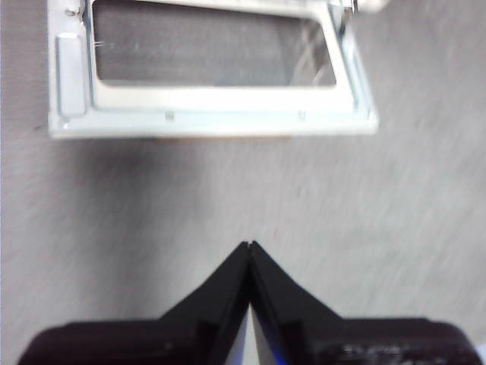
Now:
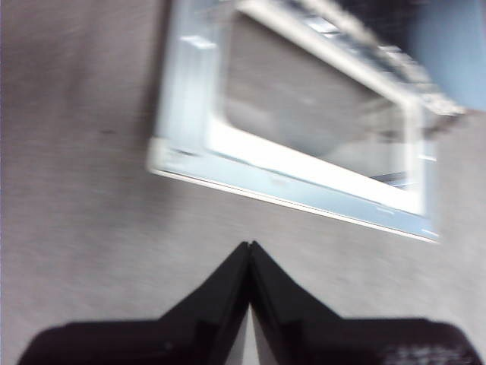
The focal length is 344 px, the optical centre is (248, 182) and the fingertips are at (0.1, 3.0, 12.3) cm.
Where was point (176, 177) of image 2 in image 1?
[77, 137]
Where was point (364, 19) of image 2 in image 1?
out of view
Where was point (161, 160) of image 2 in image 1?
[55, 126]
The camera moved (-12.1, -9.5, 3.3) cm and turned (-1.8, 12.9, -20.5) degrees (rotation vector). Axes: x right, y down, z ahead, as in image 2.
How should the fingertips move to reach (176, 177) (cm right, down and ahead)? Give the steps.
Same point in image 1: (77, 137)
Lens distortion: small
With the camera's turn undone = (77, 137) rotated by (1.8, -12.9, 20.5) degrees = (1, 37)
Disparity in x = 1 − 176 = -175 px
Pixels from centre = 1 − 248 = -247 px
Depth = (focal length × move right − pixels from centre × move ahead) / disparity = (344 × (-12.1) − (-247) × 3.3) / (-175) = (-4162.4 − (-815.1)) / (-175) = -3347.3 / (-175) = 19.1 cm
Right of the camera = (x − centre x) × depth / focal length = (176 − 248) × 19.1 / 344 = -4.0 cm
Down from the camera = (y − centre y) × depth / focal length = (177 − 182) × 19.1 / 344 = -0.3 cm
Offset = (right, down, depth) − fingertips = (-4.0, -0.3, 19.1) − (0.1, 3.0, 12.3) = (-4.1, -3.3, 6.8) cm
Between the fingers? no
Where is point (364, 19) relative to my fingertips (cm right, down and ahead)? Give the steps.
Same point in image 1: out of view, so can't triangulate
Estimated depth ≈ 28.4 cm
Right of the camera = (x − centre x) × depth / focal length = (364 − 248) × 28.4 / 344 = 9.6 cm
Down from the camera = (y − centre y) × depth / focal length = (19 − 182) × 28.4 / 344 = -13.5 cm
Offset = (right, down, depth) − fingertips = (9.6, -13.5, 28.4) − (0.1, 3.0, 12.3) = (9.5, -16.5, 16.1) cm
Between the fingers? no
